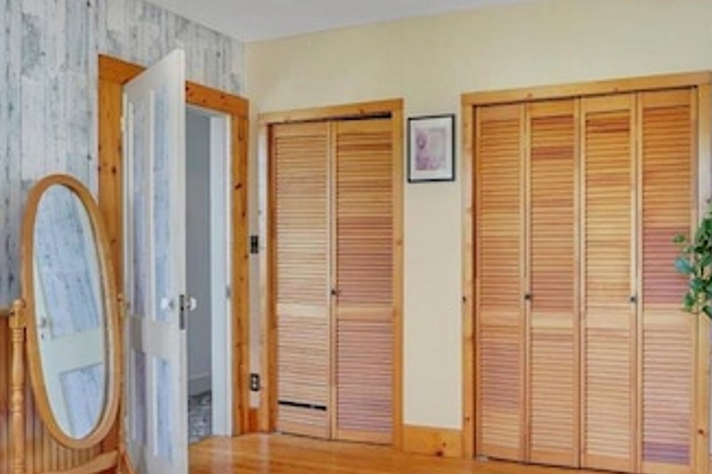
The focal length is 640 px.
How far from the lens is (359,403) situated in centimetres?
393

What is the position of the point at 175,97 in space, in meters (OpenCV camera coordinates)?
(-0.71, -0.57, 2.92)

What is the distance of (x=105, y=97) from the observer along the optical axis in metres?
3.54

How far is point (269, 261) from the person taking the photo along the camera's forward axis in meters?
4.27

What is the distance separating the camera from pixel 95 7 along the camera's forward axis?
3.53 metres

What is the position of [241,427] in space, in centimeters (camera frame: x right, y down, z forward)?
(-69, 122, 427)

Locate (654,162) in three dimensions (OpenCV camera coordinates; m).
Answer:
(1.50, -0.38, 3.04)

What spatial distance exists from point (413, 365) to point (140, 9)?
2.41 m

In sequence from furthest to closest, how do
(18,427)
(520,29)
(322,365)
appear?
(322,365), (520,29), (18,427)

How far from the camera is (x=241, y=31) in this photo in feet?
13.9

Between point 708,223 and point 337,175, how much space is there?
2.20 metres

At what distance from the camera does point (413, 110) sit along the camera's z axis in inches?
148

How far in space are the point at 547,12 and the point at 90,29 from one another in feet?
7.46

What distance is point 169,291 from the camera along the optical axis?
2949mm

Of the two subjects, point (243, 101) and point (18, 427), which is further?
point (243, 101)

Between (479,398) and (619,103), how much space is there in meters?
1.76

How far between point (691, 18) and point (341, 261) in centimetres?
236

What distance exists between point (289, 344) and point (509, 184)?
1.75 meters

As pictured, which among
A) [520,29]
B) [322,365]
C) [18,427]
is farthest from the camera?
[322,365]

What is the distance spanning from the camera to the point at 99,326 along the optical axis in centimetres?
328

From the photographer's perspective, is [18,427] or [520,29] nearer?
[18,427]

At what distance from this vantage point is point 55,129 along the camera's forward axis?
3.34 metres

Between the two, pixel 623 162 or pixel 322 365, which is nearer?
pixel 623 162
